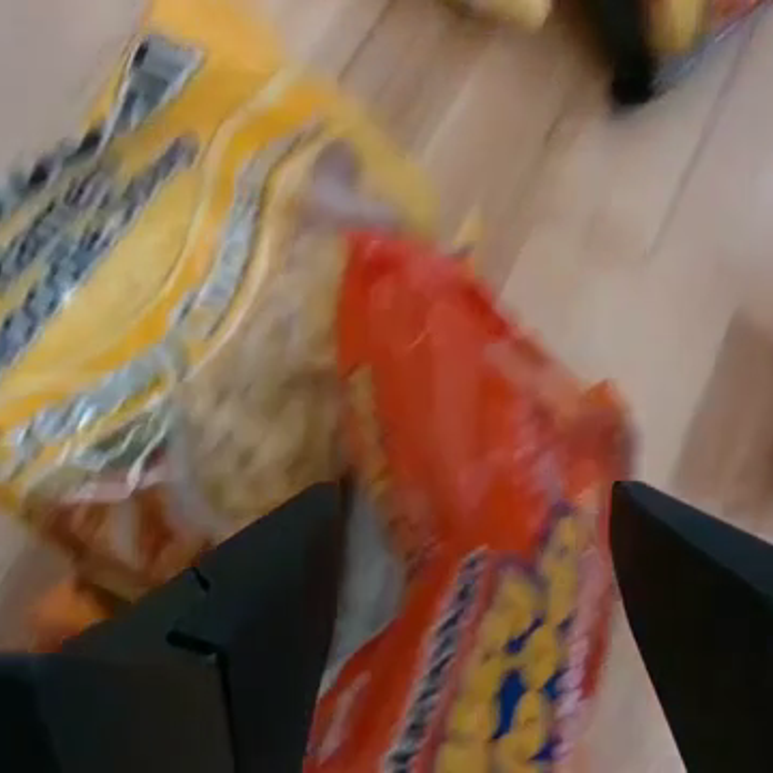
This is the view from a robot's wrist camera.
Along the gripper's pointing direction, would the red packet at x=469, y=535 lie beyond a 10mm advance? yes
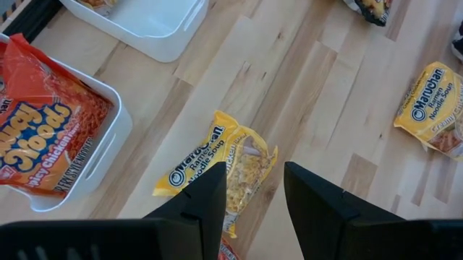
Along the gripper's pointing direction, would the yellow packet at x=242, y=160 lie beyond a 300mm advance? no
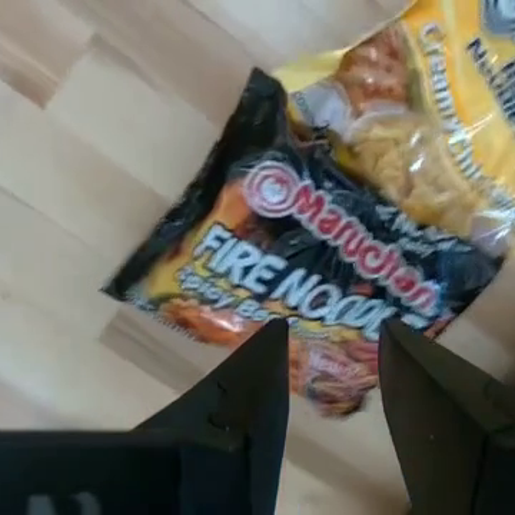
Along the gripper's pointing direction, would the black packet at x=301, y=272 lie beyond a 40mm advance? yes
